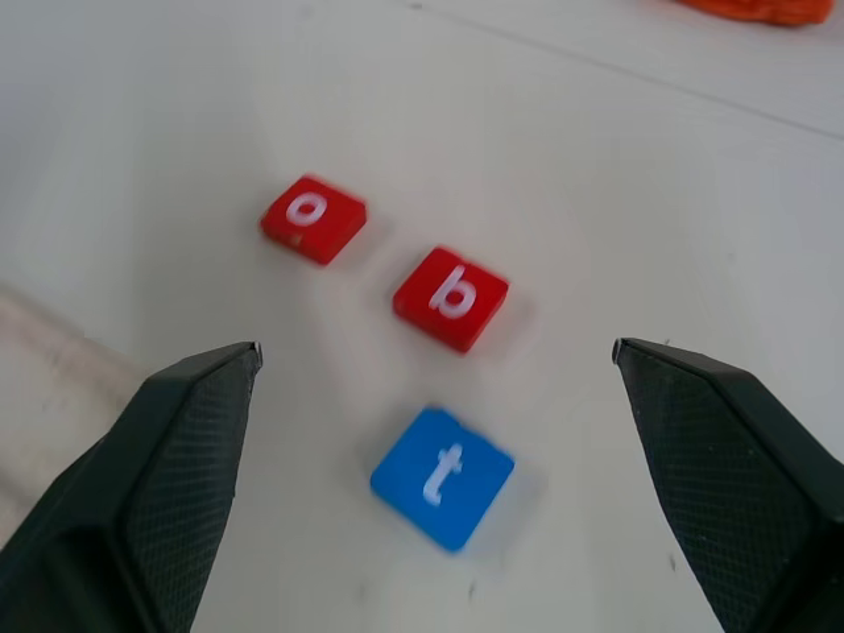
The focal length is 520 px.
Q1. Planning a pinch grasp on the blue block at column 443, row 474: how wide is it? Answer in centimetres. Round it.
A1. 3 cm

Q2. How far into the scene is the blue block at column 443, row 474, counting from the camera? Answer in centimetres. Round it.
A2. 15 cm

